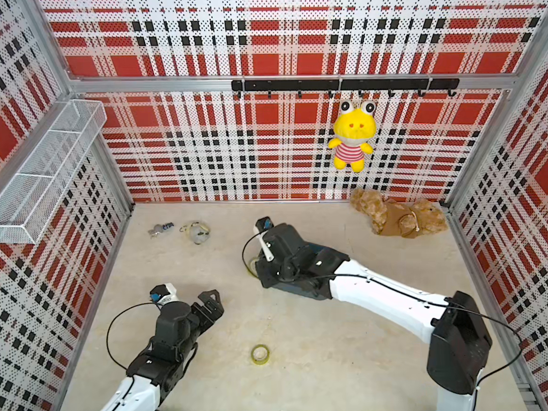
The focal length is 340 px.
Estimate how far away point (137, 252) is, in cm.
110.4
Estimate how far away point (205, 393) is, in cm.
83.3
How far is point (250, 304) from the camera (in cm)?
98.6
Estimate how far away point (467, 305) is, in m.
0.49
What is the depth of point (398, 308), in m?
0.52
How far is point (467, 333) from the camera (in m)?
0.52
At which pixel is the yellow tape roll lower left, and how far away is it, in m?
(259, 355), 0.890 m
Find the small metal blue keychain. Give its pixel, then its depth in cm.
(158, 229), 114.5 cm
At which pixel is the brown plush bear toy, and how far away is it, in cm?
(386, 218), 107.9 cm
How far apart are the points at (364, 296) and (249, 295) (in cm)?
49.1
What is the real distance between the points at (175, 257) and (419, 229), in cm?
77.8
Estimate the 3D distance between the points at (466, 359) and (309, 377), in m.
0.47
